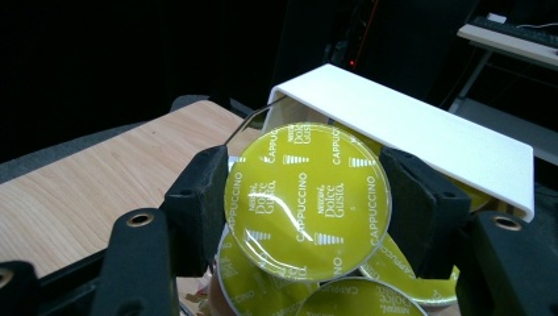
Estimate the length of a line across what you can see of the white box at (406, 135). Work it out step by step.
True span ~ 13.8 cm
Opposite edges: (271, 89), (532, 178)
Apparent span = sqrt((532 - 271)**2 + (178 - 89)**2) = 276 px
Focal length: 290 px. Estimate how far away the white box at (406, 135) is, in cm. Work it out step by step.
Depth = focal length * true span / apparent span = 290 * 13.8 / 276 = 14.5 cm
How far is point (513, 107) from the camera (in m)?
1.556
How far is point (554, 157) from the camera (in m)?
1.451
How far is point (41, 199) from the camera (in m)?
0.373
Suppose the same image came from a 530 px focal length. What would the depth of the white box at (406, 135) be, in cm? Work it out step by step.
Depth = focal length * true span / apparent span = 530 * 13.8 / 276 = 26.5 cm
